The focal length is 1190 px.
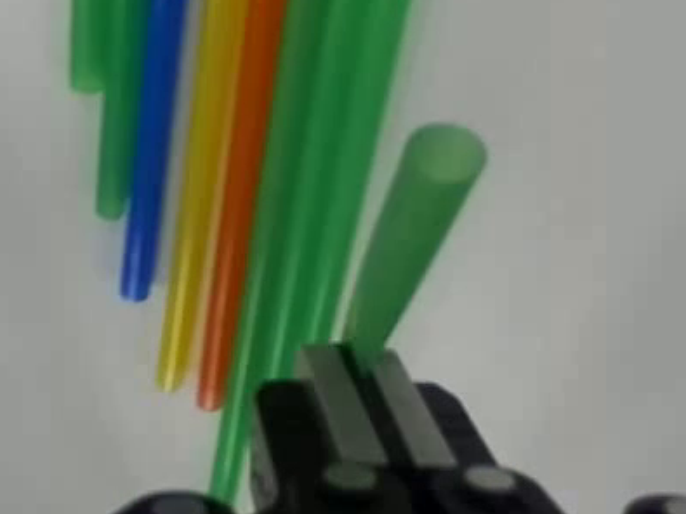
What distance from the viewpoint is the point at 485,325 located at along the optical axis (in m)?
0.29

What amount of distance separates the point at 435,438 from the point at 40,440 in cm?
24.2

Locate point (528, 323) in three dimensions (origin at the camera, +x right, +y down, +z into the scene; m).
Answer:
(0.041, 0.016, 0.286)

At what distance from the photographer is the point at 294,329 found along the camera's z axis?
0.30 meters

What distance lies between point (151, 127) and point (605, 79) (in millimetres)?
95

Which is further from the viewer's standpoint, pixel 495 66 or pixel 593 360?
pixel 593 360

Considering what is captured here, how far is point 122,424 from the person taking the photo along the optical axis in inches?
13.64

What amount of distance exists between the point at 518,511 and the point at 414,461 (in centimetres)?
1.5

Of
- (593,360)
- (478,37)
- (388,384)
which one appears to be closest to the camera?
(388,384)

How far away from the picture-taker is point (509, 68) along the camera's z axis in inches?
9.60

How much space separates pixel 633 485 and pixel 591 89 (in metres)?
0.12

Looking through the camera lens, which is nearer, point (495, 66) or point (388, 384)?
point (388, 384)

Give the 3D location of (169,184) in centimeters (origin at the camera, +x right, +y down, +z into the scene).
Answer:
(-4.2, -1.7, 28.2)

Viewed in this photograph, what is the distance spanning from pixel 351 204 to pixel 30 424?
146 mm

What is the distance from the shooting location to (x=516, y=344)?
0.29m

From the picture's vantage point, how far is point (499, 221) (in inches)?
10.57

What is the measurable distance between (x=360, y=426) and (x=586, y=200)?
128mm

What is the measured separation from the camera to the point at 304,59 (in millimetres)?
246

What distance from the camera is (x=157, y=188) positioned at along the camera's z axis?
0.28m

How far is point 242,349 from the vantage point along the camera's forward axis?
306 mm

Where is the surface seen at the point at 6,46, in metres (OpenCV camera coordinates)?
(-0.077, -0.049, 0.264)

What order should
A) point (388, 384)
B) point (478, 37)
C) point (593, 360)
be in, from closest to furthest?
1. point (388, 384)
2. point (478, 37)
3. point (593, 360)
